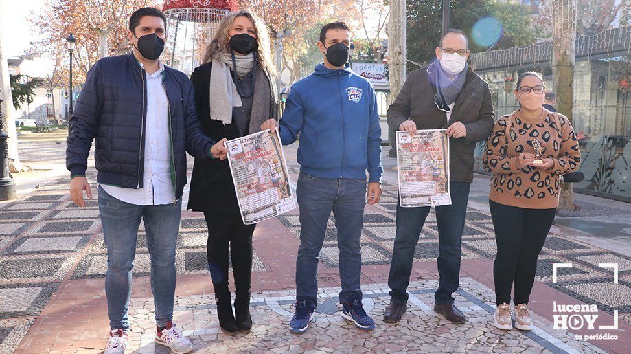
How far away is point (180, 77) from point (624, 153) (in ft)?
30.7

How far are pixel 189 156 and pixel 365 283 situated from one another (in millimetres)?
14294

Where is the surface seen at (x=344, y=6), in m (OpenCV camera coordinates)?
(1.91, -11.29, 34.54)

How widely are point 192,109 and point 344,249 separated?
4.64ft

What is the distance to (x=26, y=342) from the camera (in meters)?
3.32

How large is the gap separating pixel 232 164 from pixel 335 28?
115cm

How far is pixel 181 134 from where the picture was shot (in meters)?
3.16

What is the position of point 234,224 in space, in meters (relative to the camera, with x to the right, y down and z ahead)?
(-0.53, 0.31, 3.43)

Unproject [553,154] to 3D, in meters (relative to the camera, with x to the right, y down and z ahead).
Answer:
(1.60, -0.15, 3.49)

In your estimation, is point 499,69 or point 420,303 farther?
point 499,69

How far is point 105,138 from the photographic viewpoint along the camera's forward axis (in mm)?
2971

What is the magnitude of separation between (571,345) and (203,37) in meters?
6.69

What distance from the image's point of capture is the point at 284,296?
4284mm

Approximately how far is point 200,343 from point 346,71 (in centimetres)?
204

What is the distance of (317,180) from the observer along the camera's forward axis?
3.50 m

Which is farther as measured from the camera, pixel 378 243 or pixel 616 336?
pixel 378 243

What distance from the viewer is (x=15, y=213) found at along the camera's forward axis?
8.01 metres

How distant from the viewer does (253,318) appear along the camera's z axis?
12.4 ft

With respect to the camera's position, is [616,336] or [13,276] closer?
[616,336]

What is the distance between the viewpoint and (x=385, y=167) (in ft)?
51.1

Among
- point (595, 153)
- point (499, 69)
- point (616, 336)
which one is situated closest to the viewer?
point (616, 336)

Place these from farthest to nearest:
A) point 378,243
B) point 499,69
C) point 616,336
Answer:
point 499,69
point 378,243
point 616,336

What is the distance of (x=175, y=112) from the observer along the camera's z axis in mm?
3112
